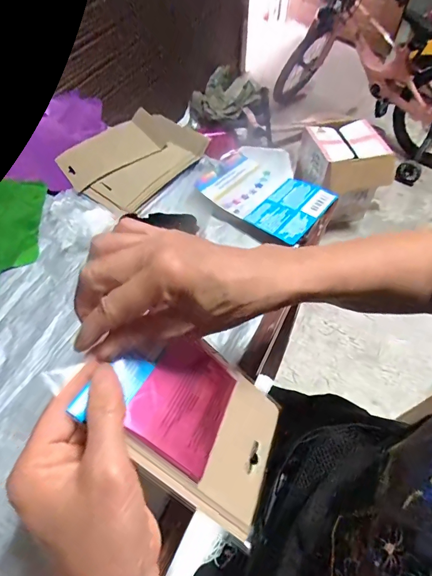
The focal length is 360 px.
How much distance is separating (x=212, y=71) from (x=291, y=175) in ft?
2.355

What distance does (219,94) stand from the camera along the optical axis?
1.857 m

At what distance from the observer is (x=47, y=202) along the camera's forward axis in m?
0.548

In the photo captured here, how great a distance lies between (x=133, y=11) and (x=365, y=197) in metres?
1.339

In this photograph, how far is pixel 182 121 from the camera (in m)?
1.905

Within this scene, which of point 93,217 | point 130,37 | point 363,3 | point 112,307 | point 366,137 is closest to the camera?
point 112,307

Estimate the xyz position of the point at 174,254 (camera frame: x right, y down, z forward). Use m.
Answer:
(-0.025, -0.020, 0.219)

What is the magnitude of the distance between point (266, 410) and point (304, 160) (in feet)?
3.945

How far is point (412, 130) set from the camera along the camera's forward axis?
1.622 m

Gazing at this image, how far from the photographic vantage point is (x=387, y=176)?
1.331 metres

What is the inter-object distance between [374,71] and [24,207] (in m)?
1.587

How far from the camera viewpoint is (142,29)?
66.81 inches

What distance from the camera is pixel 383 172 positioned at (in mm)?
1310

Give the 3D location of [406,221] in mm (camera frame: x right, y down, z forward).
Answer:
(798, -278, 1513)

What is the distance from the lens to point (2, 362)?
413 millimetres

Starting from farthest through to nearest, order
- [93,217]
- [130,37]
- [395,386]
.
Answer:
[130,37] > [395,386] > [93,217]

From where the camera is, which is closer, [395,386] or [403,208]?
[395,386]

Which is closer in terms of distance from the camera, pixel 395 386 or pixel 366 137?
pixel 395 386

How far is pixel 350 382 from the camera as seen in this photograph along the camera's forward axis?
1.115 meters

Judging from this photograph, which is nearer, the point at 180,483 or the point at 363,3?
the point at 180,483

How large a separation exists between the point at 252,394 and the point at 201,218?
0.287m

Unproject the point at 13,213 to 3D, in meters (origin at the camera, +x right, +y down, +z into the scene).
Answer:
(-0.317, -0.117, 0.567)

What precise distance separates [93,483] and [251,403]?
154 mm
